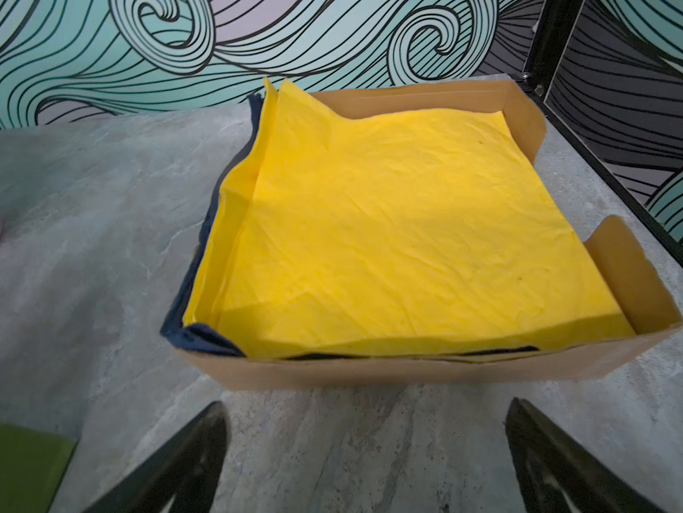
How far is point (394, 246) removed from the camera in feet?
0.527

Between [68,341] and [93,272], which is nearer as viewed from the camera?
[68,341]

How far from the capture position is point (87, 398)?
0.178m

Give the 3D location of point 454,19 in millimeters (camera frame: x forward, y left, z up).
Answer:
(352, -145, 282)

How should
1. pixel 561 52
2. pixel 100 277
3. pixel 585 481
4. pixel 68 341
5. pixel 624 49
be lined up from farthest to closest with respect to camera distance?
pixel 561 52 > pixel 624 49 > pixel 100 277 > pixel 68 341 > pixel 585 481

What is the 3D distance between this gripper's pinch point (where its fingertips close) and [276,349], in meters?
0.058

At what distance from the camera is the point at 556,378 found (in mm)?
141

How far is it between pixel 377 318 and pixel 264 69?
0.384 metres

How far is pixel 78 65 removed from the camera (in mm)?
393

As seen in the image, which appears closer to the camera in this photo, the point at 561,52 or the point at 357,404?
the point at 357,404

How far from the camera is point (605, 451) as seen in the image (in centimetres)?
12.5

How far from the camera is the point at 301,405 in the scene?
157 millimetres

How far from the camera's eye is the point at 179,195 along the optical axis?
281mm

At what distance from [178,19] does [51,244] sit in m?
0.277

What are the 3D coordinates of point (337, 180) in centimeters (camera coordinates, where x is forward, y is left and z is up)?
(19.9, 0.1, 4.9)

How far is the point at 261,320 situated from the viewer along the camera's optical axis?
0.146m

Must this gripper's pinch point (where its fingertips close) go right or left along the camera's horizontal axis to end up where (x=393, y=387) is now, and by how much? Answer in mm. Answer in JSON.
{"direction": "right", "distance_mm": 21}

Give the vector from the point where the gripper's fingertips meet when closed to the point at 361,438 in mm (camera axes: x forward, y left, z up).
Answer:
(50, -3, -36)

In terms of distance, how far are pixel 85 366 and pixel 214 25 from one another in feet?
1.207

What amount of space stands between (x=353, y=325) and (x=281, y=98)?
17.1 cm

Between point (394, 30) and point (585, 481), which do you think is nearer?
point (585, 481)

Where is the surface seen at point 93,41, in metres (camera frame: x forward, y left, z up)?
(0.375, 0.299, 0.244)

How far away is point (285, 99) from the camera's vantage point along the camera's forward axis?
22.2 cm

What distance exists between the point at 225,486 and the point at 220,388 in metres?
0.044

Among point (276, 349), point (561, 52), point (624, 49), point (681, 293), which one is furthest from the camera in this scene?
point (561, 52)

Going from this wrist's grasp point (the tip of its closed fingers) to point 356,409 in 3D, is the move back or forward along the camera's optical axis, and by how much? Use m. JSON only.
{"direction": "forward", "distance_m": 0.058}

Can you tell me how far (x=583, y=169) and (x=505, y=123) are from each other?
0.264 ft
